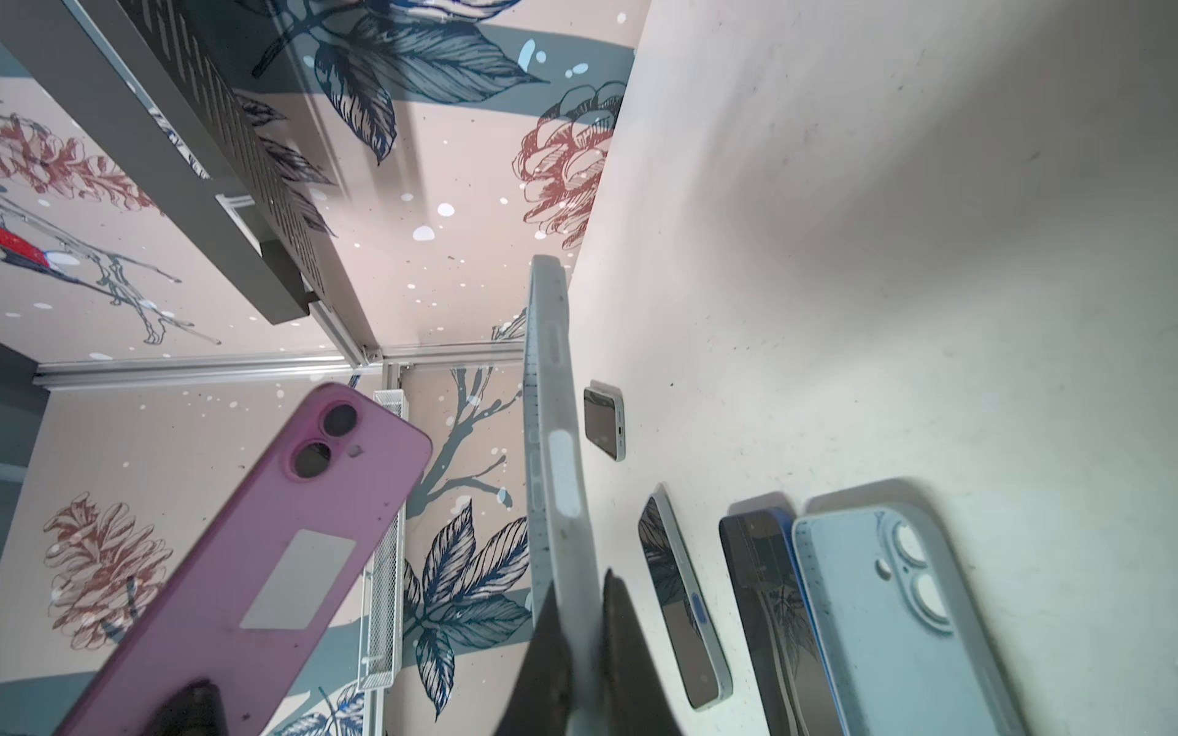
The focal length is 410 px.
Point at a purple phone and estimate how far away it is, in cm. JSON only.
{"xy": [235, 622], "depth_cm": 16.7}
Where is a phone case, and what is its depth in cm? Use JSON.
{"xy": [902, 640], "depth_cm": 16.9}
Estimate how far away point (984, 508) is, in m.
0.14
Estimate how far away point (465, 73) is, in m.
0.42
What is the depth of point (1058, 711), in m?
0.12
